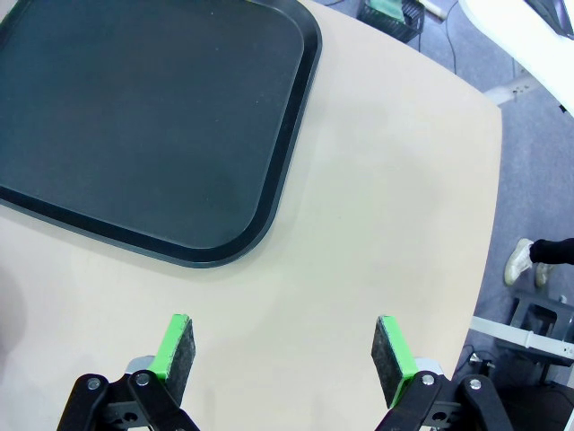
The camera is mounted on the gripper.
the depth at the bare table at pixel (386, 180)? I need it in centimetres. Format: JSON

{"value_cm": 29.4}

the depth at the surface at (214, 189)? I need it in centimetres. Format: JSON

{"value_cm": 25.4}

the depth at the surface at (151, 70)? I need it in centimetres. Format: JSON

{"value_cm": 24.2}

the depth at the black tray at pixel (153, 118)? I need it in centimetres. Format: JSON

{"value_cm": 24.3}

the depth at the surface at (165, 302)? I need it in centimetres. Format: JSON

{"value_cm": 24.5}

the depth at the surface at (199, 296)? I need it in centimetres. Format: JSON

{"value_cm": 25.2}

